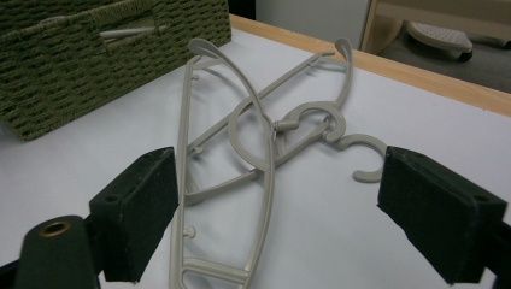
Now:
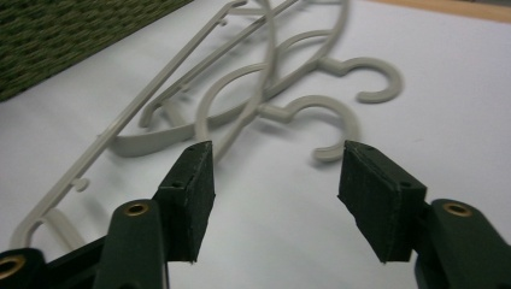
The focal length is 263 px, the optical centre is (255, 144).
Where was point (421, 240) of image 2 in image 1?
on the gripper
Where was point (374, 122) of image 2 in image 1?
[367, 203]
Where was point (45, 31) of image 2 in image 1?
[74, 81]
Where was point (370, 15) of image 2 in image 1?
[371, 87]
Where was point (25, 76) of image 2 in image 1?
[51, 119]
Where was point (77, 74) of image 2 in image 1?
[97, 118]
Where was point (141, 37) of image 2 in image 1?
[159, 86]
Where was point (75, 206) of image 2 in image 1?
hidden
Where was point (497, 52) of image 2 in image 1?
[479, 142]
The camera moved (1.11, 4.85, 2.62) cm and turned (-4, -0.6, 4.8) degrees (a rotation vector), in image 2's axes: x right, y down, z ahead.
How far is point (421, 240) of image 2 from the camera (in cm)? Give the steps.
Same point in image 1: it moves with the camera, so can't triangulate
Depth by eye ~ 6.9 cm
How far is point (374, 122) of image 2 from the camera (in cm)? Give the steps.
Same point in image 1: (367, 203)
Lens distortion: small
Without the rotation = (367, 203) rotated by (4, 0.6, -4.8) degrees = (373, 175)
Shift in y = 175 - 122 = 53 px
Pixels from centre = 175 - 144 = 31 px
Depth = (focal length * move down - pixels from centre * move ahead) / shift = (263 * 4.85 - 31 * 2.62) / 53 = (1275.55 - 81.22) / 53 = 1194.33 / 53 = 22.5 cm
